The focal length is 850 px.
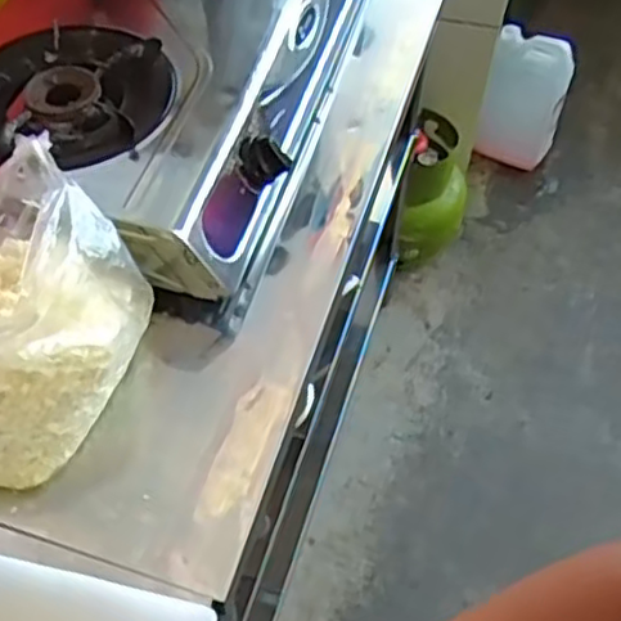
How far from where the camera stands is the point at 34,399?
0.633 meters

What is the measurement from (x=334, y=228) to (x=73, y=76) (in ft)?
0.997

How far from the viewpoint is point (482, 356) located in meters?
1.706

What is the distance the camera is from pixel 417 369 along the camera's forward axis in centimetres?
168.8

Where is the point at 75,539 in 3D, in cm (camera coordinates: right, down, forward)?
(-18.5, 18.0, 65.7)

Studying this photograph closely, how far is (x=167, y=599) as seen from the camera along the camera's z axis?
0.627m

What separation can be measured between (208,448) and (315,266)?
0.258 m

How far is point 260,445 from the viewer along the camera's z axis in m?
0.700

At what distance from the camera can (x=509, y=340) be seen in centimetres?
172.7

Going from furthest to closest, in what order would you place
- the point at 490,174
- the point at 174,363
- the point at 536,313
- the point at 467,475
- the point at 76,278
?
1. the point at 490,174
2. the point at 536,313
3. the point at 467,475
4. the point at 174,363
5. the point at 76,278

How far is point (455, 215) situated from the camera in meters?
1.755

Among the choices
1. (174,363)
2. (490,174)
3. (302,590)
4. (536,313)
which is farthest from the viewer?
(490,174)

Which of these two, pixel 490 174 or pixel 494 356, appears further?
pixel 490 174

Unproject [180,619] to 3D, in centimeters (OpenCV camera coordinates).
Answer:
(-9.5, 22.5, 61.8)

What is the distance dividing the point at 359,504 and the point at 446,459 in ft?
0.603

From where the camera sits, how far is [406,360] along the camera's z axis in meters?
1.699

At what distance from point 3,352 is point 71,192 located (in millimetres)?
152

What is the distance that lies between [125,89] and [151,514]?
40.9 cm

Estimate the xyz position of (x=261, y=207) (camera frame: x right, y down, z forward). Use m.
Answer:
(-0.048, -0.099, 0.815)

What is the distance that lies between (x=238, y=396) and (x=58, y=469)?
163 mm

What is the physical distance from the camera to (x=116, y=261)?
68.0 cm

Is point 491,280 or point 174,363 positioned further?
point 491,280

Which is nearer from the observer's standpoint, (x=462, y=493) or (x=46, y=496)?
(x=46, y=496)
